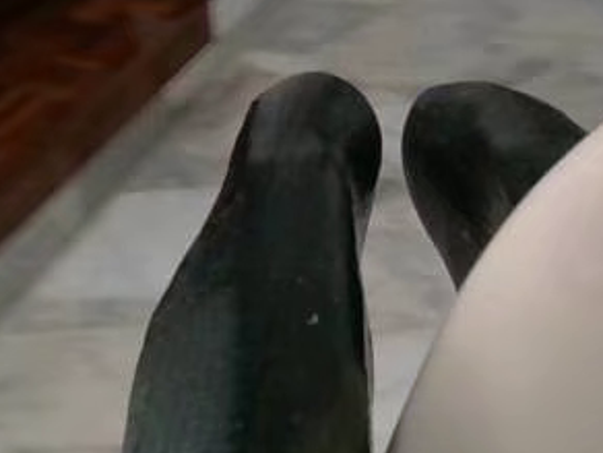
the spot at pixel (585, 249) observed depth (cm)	8
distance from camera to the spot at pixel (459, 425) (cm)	8
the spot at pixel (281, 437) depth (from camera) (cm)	8
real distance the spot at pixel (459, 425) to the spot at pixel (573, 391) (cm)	1
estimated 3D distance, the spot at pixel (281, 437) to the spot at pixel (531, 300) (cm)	3
